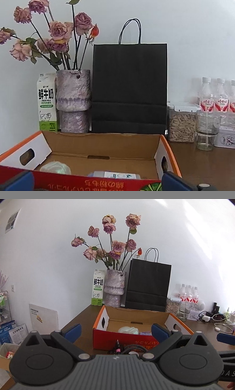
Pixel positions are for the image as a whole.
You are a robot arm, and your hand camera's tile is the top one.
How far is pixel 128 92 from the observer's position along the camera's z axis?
646mm

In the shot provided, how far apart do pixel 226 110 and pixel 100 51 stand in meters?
0.498

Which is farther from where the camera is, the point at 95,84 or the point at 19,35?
the point at 19,35

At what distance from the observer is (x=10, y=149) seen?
0.353 meters

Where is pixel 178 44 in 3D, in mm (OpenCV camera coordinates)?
(231, -196, 705)

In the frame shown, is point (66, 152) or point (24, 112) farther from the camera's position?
point (24, 112)

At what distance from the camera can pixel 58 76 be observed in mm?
677

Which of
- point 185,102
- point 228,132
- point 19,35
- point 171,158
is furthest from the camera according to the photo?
point 19,35

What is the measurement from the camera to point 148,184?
0.263 meters

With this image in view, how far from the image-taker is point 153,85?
623 millimetres

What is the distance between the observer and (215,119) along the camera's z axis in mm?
559

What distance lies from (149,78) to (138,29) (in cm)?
21.2

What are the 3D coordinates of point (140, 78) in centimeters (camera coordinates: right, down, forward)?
(7.5, -5.6, 63.6)

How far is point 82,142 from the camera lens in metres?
0.498

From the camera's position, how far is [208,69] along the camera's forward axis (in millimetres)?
695

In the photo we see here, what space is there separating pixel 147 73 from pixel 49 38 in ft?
1.458

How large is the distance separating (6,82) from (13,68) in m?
0.081

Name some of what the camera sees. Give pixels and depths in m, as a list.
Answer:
- cardboard box [87,183]: 0.269 m
- brown table [230,173]: 0.403 m
